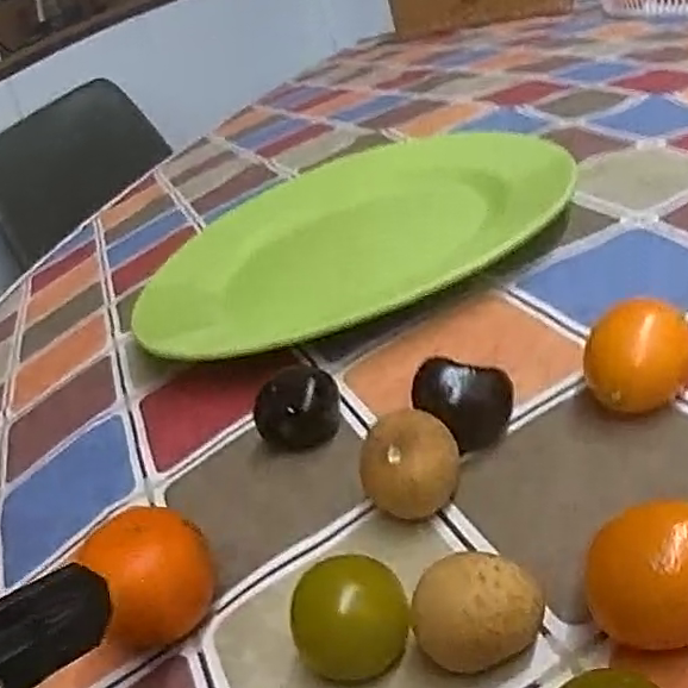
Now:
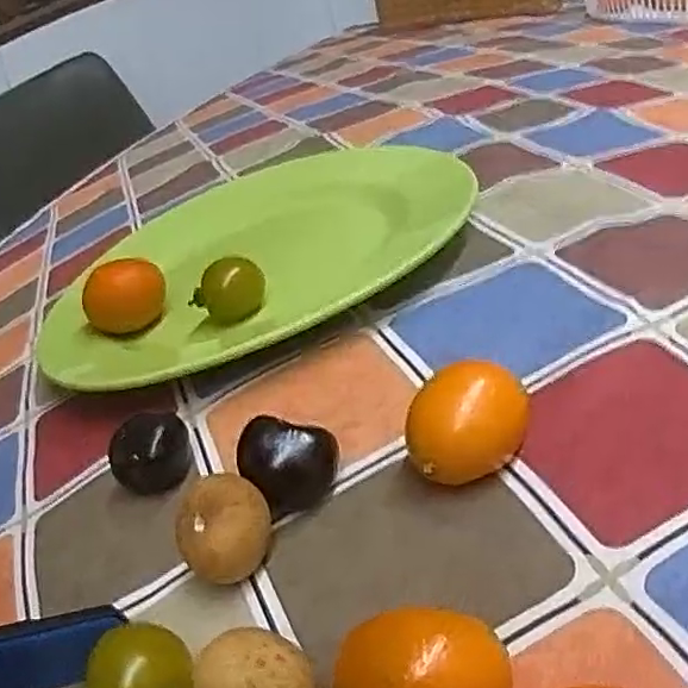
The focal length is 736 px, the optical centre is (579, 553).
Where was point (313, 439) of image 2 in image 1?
[490, 378]
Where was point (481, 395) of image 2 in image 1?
[654, 330]
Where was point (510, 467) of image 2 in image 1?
[682, 397]
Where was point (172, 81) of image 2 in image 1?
[182, 105]
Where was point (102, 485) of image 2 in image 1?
[241, 447]
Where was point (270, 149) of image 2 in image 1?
[326, 148]
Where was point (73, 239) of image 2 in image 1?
[129, 244]
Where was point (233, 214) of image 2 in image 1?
[315, 203]
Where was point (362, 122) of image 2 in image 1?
[415, 118]
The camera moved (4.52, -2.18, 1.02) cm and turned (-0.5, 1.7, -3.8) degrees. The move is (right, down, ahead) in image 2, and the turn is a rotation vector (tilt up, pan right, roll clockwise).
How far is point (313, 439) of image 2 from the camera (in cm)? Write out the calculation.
Match in image 1: (490, 378)
Lens distortion: too large to triangulate
Depth ~ 18.9 cm
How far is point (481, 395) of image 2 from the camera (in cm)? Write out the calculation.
Match in image 1: (654, 330)
Lens distortion: too large to triangulate
Depth ~ 18.4 cm
